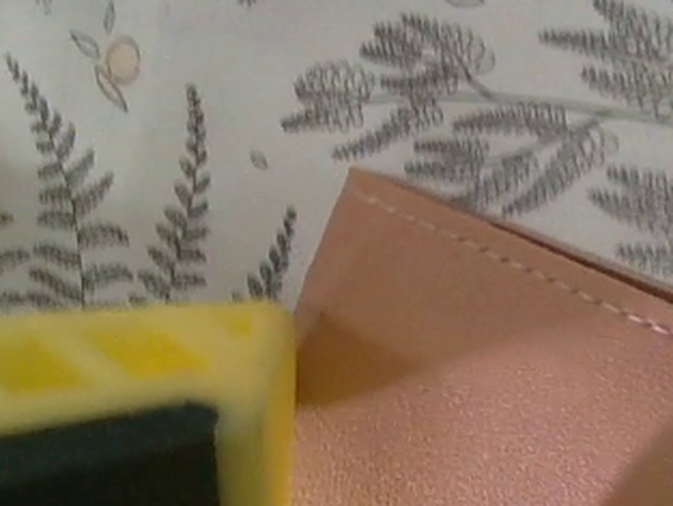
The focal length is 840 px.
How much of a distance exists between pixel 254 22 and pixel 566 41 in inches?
1.99

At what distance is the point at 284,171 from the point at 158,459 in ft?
0.233

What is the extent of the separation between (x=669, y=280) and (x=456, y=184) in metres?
0.032

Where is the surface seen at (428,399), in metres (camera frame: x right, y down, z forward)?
(0.012, 0.019, 0.106)

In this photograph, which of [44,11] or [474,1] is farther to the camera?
[44,11]

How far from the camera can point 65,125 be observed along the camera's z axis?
154 mm

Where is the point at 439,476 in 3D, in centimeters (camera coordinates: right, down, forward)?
(1.3, 2.8, 10.4)

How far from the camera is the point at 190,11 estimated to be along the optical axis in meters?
0.141

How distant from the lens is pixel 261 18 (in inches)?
5.25

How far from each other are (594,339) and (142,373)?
5.1cm

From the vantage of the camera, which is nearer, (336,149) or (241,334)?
(241,334)

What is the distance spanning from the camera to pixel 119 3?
0.490 ft

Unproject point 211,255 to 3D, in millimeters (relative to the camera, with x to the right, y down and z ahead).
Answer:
(-19, 0, 136)

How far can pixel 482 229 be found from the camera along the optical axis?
0.354 feet

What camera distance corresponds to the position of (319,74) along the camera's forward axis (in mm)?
127

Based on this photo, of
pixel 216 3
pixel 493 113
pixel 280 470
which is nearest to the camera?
pixel 280 470

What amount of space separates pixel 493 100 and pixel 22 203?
3.56 inches

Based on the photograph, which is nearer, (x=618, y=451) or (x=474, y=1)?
(x=618, y=451)

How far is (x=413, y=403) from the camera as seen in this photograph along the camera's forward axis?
107 mm

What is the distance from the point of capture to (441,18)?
11.7 cm

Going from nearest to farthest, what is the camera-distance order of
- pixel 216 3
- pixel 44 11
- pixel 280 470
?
pixel 280 470 → pixel 216 3 → pixel 44 11

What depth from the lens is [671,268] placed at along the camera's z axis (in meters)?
0.098
